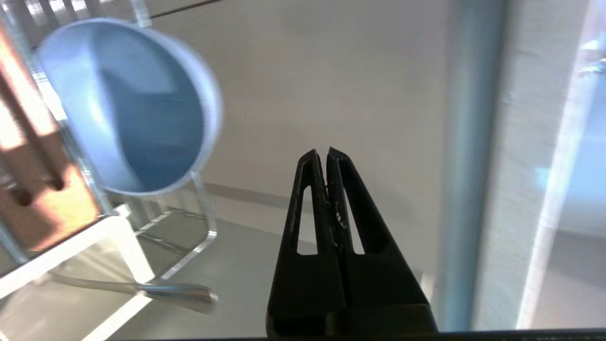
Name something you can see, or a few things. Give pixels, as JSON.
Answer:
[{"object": "wooden strip", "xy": [28, 179]}, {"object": "spoon", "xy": [161, 291]}, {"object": "bowl", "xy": [127, 106]}]

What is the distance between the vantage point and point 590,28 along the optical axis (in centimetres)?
15.8
